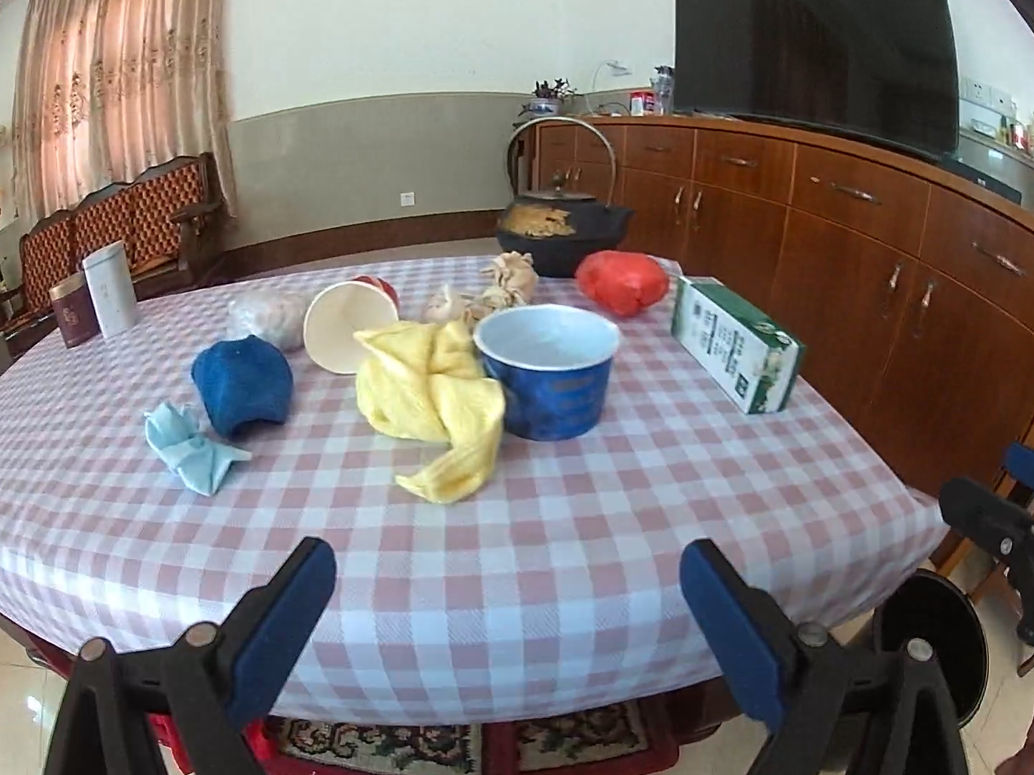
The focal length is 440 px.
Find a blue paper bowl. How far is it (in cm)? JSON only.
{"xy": [549, 373], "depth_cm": 20.9}
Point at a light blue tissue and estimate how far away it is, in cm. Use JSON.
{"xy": [191, 448], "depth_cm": 19.2}
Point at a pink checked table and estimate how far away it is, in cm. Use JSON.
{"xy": [531, 562], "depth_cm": 17.3}
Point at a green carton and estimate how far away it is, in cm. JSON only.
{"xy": [735, 353], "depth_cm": 26.3}
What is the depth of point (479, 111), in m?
2.15
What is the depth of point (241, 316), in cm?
30.9
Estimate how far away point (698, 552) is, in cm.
9.6
